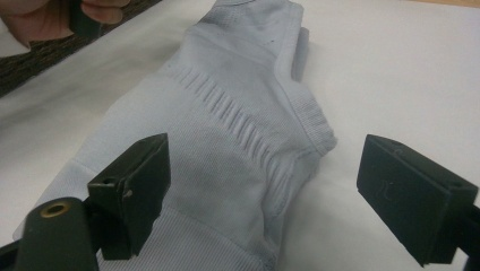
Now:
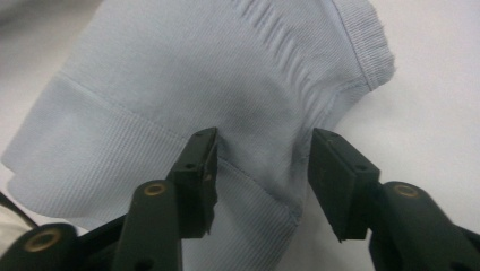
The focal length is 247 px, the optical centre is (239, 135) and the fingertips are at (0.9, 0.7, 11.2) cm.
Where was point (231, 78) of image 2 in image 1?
[205, 156]
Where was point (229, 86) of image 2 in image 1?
[203, 162]
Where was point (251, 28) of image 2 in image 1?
[218, 119]
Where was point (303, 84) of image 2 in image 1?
[265, 155]
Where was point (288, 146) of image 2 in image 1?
[256, 206]
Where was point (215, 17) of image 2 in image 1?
[191, 114]
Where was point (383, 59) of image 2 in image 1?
[325, 132]
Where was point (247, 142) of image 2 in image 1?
[222, 207]
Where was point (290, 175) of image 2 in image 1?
[263, 232]
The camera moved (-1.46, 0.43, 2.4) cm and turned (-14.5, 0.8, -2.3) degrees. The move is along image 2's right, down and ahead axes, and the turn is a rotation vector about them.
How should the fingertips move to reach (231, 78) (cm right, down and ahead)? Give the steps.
In image 1: (205, 156)
Lens distortion: small
With the camera's turn undone = (205, 156) rotated by (14.5, -0.8, 2.3) degrees = (201, 92)
Shift in x = 201 - 231 = -30 px
Pixels from centre = 201 - 239 = -38 px
Depth = (focal length · move right - pixels from centre · move ahead) / shift = (247 · (-1.46) - (-38) · 2.4) / (-30) = (-360.62 - (-91.2)) / (-30) = -269.42 / (-30) = 9.0 cm
Right of the camera = (x - centre x) · depth / focal length = (231 - 239) · 9.0 / 247 = -0.3 cm
Down from the camera = (y - centre y) · depth / focal length = (78 - 135) · 9.0 / 247 = -2.1 cm
Offset = (right, down, depth) - fingertips = (-0.3, -2.1, 9.0) - (0.9, 0.7, 11.2) = (-1.2, -2.8, -2.2) cm
Would closing now pinch that exact spot? no
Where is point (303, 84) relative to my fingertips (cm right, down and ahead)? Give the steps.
In image 1: (265, 155)
Lens distortion: small
With the camera's turn undone = (265, 155) rotated by (14.5, -0.8, 2.3) degrees = (262, 93)
Shift in x = 262 - 303 = -41 px
Pixels from centre = 262 - 239 = 23 px
Depth = (focal length · move right - pixels from centre · move ahead) / shift = (247 · (-1.46) - 23 · 2.4) / (-41) = (-360.62 - 55.2) / (-41) = -415.82 / (-41) = 10.1 cm
Right of the camera = (x - centre x) · depth / focal length = (303 - 239) · 10.1 / 247 = 2.6 cm
Down from the camera = (y - centre y) · depth / focal length = (84 - 135) · 10.1 / 247 = -2.1 cm
Offset = (right, down, depth) - fingertips = (2.6, -2.1, 10.1) - (0.9, 0.7, 11.2) = (1.7, -2.8, -1.1) cm
Would closing now pinch that exact spot? no
